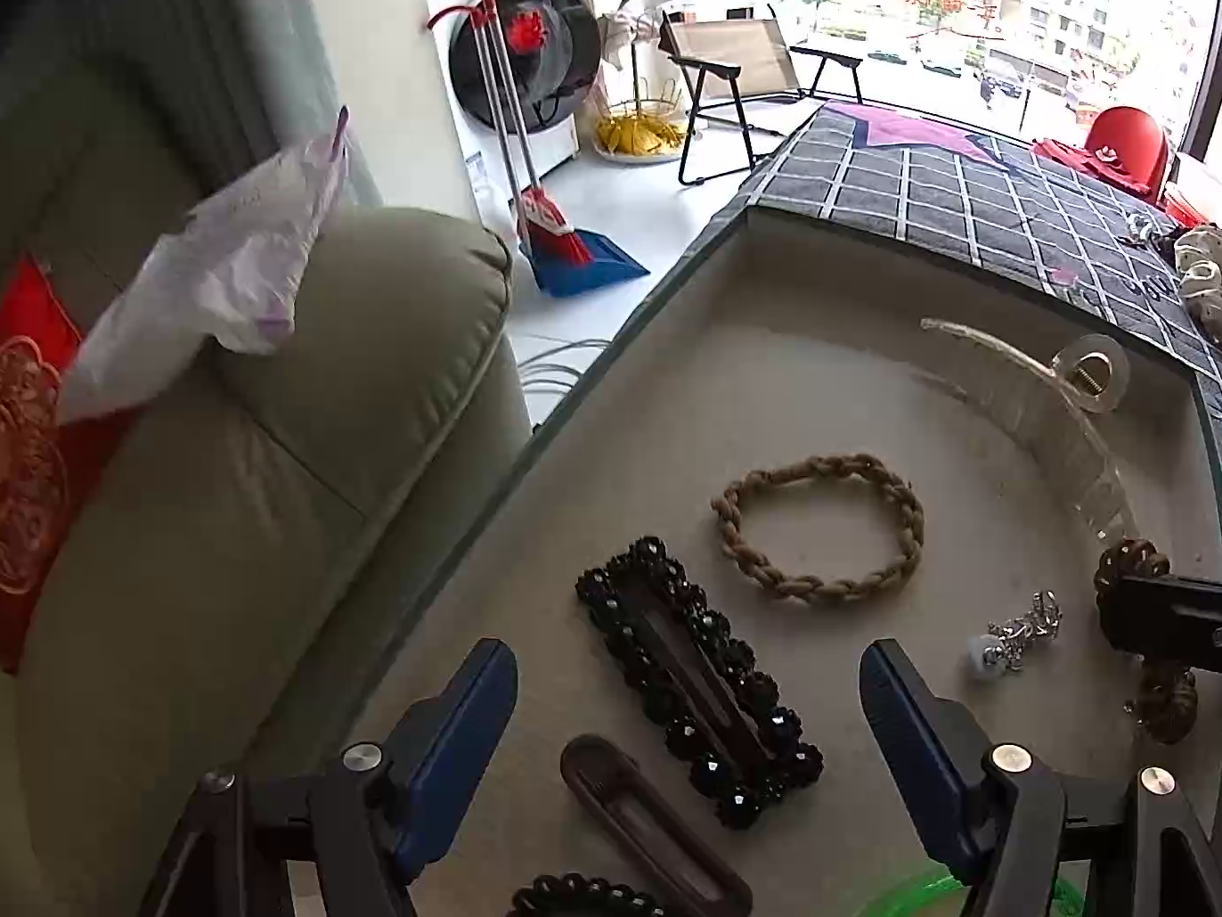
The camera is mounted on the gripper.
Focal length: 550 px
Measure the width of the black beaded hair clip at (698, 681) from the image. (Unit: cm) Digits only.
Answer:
3
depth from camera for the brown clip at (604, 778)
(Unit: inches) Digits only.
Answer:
5
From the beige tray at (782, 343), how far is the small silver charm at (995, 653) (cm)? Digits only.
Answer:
13
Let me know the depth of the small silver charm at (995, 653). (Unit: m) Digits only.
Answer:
0.13
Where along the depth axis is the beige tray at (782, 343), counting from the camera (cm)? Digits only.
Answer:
20
